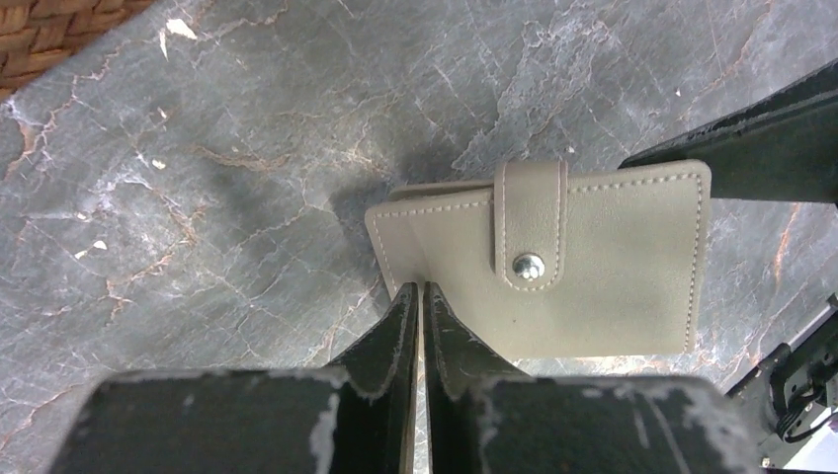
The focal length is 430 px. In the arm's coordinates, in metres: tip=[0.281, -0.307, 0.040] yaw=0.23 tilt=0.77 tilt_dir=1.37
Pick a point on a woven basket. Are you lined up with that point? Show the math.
Woven basket: pixel (47, 27)
Going straight down, the gripper lands at: (394, 270)
Offset right in the image: about -0.094 m
Offset up in the image: about 0.077 m
Image right, in the arm's axes = (cos(yaw), sin(yaw)) = (cos(0.23), sin(0.23)) = (0.974, 0.228)
Image up, in the arm's axes = (-sin(yaw), cos(yaw)) = (-0.228, 0.974)
Move = offset right * image right + offset up * image up = -0.094 * (0.974, 0.228) + 0.077 * (-0.228, 0.974) = (-0.109, 0.054) m
Target = tip + move = (0.281, -0.307) + (-0.109, 0.054) = (0.172, -0.253) m
Length of the move = sqrt((-0.109)^2 + 0.054^2) = 0.122 m
Lined up (within 0.02 m)? 0.122 >= 0.02, so no
